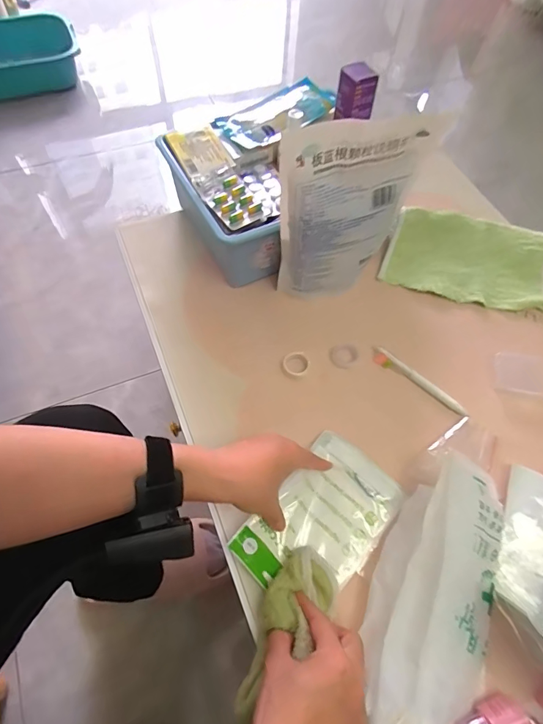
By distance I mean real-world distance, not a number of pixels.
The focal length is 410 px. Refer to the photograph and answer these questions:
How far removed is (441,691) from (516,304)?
48.7cm

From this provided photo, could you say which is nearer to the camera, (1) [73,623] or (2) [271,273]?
(2) [271,273]

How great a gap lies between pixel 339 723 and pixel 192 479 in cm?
20.6

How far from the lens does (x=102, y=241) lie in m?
1.063

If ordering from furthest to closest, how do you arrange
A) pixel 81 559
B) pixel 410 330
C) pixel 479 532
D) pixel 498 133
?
pixel 498 133, pixel 410 330, pixel 479 532, pixel 81 559

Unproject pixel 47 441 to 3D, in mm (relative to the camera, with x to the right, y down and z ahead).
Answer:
(-156, 56, 282)

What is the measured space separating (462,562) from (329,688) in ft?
0.541

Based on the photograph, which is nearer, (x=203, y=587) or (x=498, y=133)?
(x=203, y=587)

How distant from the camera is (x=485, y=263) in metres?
0.611

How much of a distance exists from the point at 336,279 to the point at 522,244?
0.309 meters

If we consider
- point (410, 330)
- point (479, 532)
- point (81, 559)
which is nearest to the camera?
point (81, 559)

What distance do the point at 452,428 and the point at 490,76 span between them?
1897 millimetres

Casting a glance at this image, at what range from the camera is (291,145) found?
0.383 metres

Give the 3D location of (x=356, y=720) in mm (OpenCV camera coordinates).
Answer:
(64, 268, 303)

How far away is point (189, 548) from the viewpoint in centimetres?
33.9

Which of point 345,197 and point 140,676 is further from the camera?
point 140,676

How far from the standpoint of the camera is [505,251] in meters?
0.619

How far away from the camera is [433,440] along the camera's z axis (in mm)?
488

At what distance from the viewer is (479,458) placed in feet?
1.551

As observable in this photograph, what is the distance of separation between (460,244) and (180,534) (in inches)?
22.08

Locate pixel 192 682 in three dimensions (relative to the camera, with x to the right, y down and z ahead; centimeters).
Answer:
(-12.7, 51.9, 65.6)

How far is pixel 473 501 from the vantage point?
1.317 feet

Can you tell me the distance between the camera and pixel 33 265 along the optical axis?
1032 millimetres
